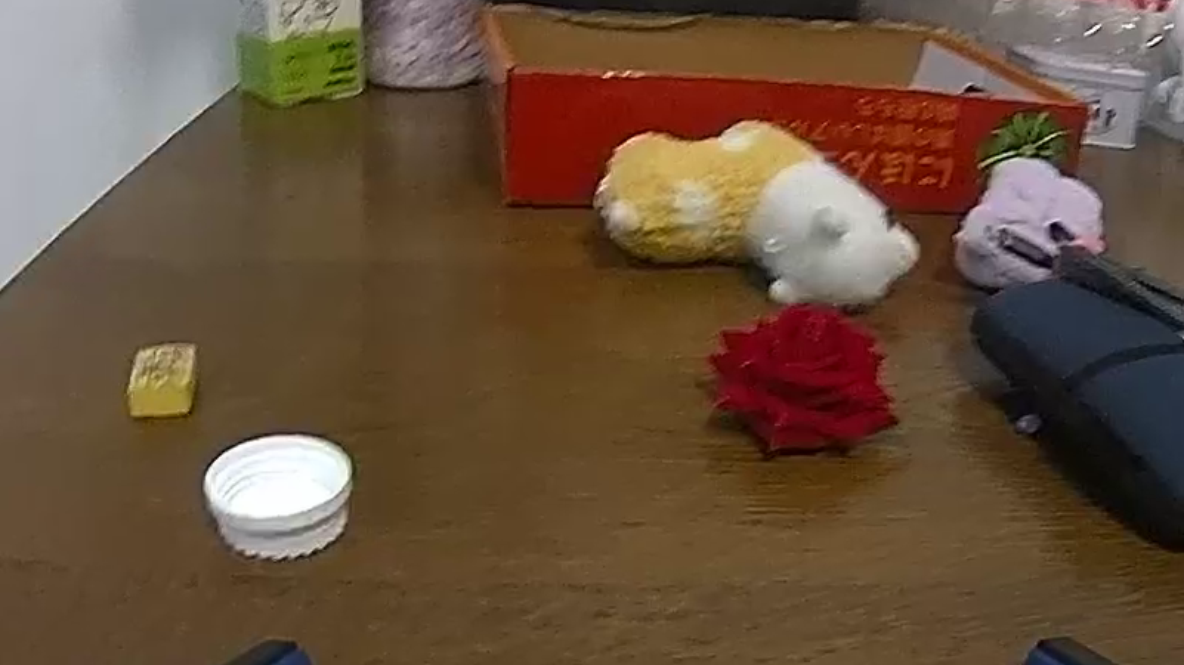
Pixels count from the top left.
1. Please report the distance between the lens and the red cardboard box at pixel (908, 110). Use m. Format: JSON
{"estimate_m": 0.563}
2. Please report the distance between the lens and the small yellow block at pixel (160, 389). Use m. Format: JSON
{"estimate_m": 0.339}
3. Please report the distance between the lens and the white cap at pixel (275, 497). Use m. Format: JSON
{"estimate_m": 0.283}
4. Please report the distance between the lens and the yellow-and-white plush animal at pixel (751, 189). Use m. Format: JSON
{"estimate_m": 0.474}
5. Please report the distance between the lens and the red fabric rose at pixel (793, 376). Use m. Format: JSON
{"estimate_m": 0.346}
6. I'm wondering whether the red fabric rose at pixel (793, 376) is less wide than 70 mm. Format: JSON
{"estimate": true}
